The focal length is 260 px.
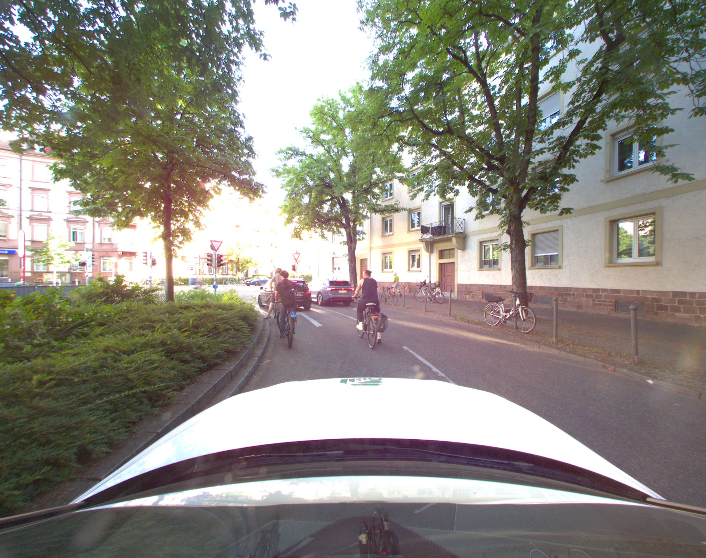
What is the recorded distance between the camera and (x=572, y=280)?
10.7 meters

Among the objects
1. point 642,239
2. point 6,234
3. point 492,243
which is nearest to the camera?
point 642,239

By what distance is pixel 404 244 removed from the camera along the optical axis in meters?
20.7

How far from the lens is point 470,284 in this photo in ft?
51.2

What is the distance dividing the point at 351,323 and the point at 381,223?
50.6ft

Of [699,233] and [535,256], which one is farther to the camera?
[535,256]

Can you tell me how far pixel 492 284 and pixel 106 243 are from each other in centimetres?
4517

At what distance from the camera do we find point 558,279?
36.7ft

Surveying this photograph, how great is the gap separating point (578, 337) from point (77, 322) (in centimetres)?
1041

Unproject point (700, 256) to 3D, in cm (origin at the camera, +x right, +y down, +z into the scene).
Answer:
(947, -57, 731)

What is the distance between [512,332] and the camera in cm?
715

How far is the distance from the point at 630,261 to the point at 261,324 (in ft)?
40.2

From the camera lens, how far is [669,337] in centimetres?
619

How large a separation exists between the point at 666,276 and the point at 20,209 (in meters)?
55.8

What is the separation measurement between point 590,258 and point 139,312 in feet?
46.5

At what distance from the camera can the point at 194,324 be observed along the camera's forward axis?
4630 millimetres

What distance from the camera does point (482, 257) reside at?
49.6 feet

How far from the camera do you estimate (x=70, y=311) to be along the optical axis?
14.9 feet

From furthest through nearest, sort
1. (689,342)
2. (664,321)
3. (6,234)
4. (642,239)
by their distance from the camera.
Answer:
(6,234) → (642,239) → (664,321) → (689,342)

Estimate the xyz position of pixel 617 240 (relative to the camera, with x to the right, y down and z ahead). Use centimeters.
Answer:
(941, -130, 957)

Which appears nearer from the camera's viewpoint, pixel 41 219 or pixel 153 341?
pixel 153 341

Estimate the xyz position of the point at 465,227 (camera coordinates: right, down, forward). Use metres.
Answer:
(6.51, -3.00, 16.05)

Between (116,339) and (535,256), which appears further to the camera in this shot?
(535,256)
